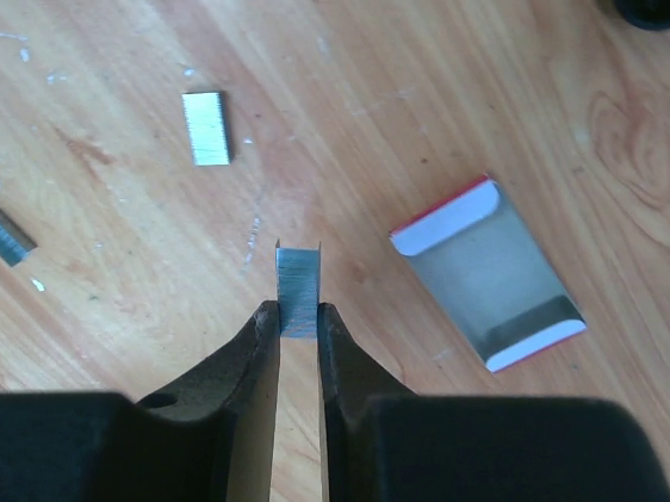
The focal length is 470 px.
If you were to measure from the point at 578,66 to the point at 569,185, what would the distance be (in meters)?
0.04

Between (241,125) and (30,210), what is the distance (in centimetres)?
9.8

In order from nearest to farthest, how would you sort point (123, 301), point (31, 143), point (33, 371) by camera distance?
1. point (31, 143)
2. point (123, 301)
3. point (33, 371)

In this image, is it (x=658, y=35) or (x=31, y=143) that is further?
(x=31, y=143)

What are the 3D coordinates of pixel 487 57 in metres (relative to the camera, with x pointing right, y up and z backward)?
(0.047, 0.059, -0.143)

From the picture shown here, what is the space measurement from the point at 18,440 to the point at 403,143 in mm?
143

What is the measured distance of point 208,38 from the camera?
0.487 ft

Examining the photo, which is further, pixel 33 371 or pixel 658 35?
pixel 33 371

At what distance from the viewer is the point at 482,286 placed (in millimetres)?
177

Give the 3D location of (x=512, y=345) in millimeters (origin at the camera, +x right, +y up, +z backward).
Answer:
(67, -36, -177)

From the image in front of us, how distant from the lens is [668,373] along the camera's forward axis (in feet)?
0.61

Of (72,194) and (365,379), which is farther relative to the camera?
(72,194)

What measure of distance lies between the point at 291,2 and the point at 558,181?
0.10m

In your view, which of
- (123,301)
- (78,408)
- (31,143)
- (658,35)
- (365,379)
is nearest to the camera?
(78,408)

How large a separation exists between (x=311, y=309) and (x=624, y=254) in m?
0.11

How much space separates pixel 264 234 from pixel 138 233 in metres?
0.05

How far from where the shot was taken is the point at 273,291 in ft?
0.62

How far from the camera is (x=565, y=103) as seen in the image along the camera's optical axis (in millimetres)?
147

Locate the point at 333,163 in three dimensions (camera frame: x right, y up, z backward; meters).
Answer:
(-0.001, 0.030, -0.163)

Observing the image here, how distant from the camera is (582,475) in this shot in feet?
0.10

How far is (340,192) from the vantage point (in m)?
0.17

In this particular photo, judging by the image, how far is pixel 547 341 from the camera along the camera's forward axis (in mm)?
173

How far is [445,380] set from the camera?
0.656ft
